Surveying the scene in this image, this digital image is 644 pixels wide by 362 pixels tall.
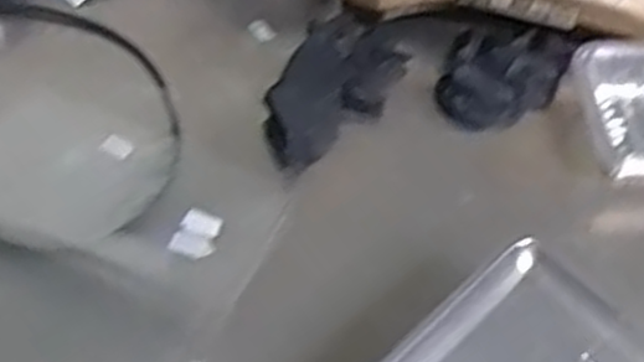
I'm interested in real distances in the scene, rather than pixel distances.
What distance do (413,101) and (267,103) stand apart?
134 millimetres

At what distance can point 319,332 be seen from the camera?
0.707m

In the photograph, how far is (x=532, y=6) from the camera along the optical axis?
82.1 centimetres

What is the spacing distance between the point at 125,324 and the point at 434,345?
24.1cm

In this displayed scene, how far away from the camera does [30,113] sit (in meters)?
0.783

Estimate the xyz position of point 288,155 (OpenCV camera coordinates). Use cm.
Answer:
(-2.7, -2.1, 77.1)

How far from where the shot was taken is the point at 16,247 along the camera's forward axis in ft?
2.371

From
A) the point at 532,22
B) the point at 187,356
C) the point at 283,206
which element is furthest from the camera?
the point at 532,22

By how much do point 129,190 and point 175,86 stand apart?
4.21 inches

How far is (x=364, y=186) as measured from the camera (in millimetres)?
779

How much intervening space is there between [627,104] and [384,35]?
22.8 cm

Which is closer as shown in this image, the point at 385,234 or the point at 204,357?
the point at 204,357

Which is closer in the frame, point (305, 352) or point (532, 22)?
point (305, 352)

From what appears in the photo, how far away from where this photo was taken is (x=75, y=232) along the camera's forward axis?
732mm

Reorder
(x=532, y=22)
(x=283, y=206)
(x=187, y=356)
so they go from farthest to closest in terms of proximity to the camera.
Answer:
(x=532, y=22) > (x=283, y=206) > (x=187, y=356)

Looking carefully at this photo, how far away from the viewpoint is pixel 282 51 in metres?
0.851

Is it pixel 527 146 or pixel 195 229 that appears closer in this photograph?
pixel 195 229

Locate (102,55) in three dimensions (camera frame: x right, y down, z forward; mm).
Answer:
(-193, -112, 826)

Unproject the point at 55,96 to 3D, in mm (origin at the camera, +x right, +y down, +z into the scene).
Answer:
(-225, -72, 794)

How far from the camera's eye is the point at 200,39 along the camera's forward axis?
34.50 inches

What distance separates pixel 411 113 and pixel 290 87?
113mm

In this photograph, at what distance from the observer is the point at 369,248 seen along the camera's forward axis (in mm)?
753

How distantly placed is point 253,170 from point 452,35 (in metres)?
0.232
